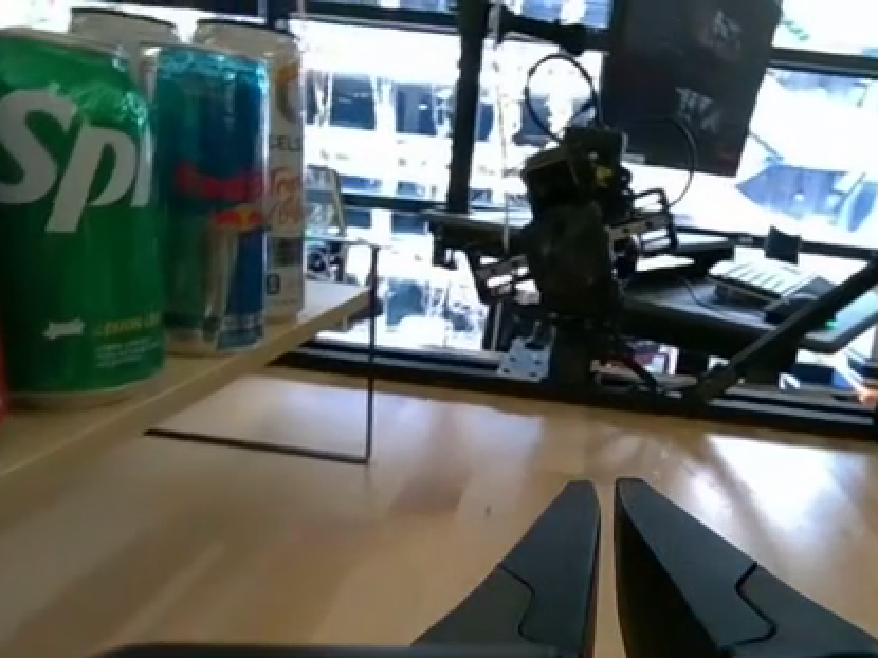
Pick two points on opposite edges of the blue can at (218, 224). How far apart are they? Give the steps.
Real span ≈ 13.3 cm
Endpoints: (201, 47), (231, 351)
Span in pixels = √((231 - 201)² + (351 - 47)²) = 305 px
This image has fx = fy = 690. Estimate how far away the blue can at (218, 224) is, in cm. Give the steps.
Distance from the camera = focal length · real span / span in pixels = 690 · 13.3 / 305 = 30.1 cm
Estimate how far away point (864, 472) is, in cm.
67.1
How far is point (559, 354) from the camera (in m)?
0.77
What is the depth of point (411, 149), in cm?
291.4
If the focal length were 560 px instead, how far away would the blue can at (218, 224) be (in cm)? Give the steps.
Distance from the camera = focal length · real span / span in pixels = 560 · 13.3 / 305 = 24.4 cm
